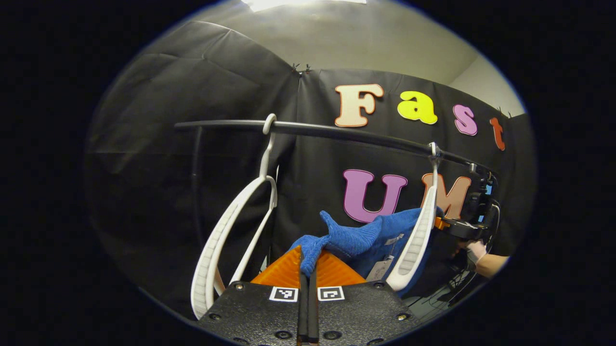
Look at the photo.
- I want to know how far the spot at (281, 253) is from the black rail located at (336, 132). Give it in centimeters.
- 87.5 centimeters
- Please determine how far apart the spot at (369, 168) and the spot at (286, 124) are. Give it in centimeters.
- 57.0 centimeters
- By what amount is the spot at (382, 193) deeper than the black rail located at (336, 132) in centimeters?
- 44.8 centimeters
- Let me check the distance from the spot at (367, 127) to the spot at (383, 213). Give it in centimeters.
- 46.6 centimeters
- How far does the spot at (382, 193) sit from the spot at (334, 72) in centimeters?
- 84.3 centimeters
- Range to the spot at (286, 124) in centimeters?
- 17.8 centimeters
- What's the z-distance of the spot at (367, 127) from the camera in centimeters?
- 66.8 centimeters
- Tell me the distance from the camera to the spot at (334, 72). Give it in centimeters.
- 75.6 centimeters
